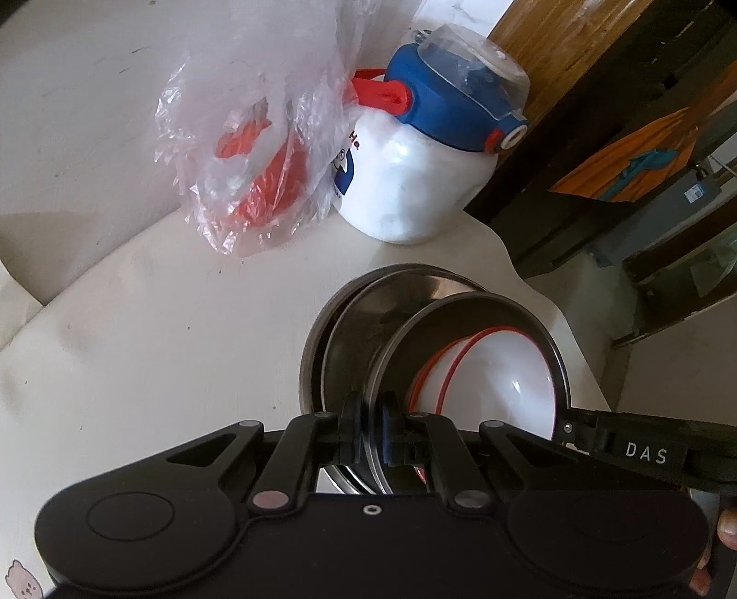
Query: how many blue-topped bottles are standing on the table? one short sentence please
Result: there's one blue-topped bottle on the table.
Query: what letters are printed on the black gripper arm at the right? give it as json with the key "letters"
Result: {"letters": "DAS"}
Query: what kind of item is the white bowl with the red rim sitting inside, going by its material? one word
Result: metal
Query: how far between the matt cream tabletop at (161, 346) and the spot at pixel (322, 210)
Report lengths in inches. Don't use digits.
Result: five inches
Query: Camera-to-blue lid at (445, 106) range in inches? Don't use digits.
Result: six inches
